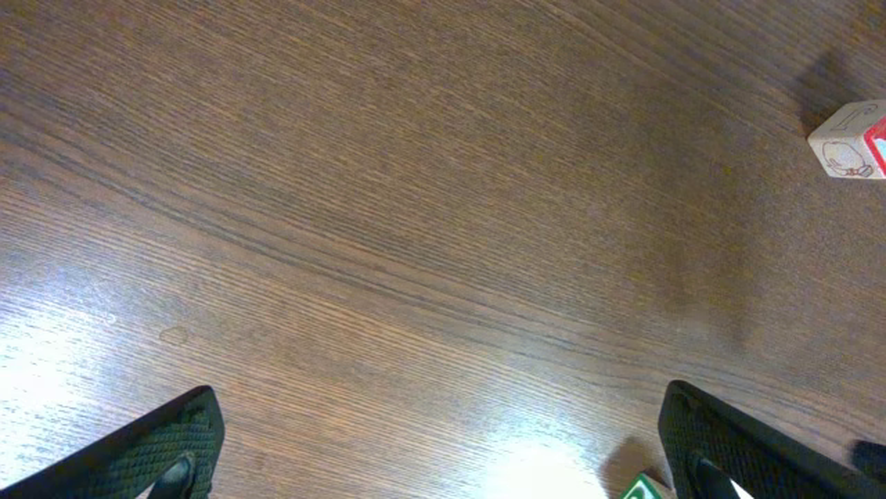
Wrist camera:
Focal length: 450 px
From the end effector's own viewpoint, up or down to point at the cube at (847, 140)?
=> up
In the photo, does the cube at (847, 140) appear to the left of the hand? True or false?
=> false
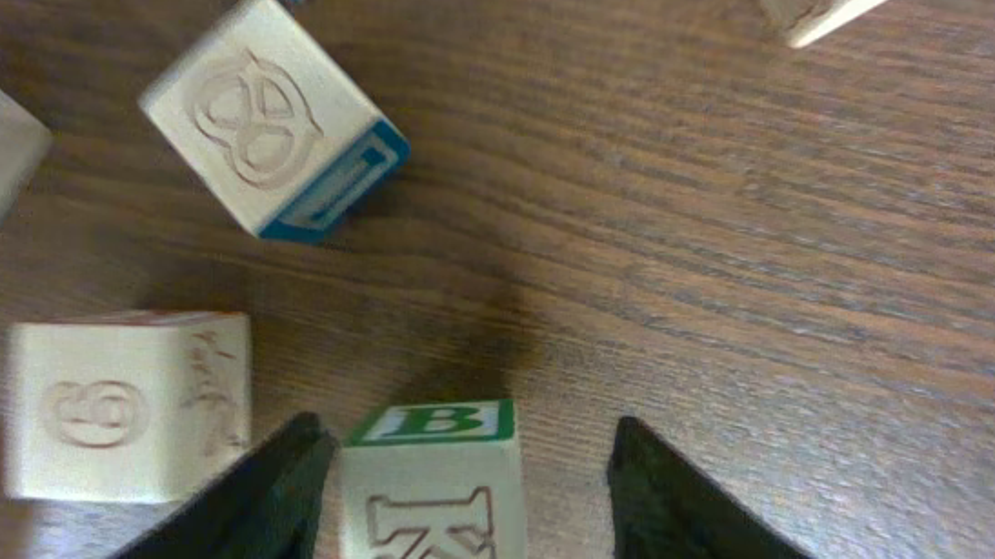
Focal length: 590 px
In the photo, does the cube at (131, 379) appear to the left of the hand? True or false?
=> true
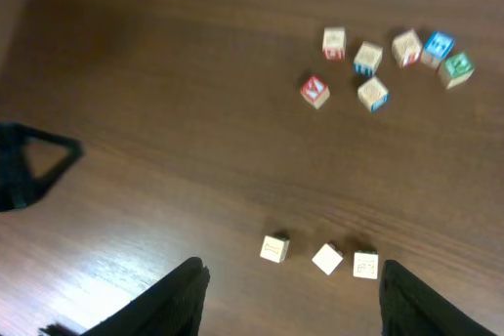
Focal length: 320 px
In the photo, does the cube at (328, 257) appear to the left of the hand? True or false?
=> false
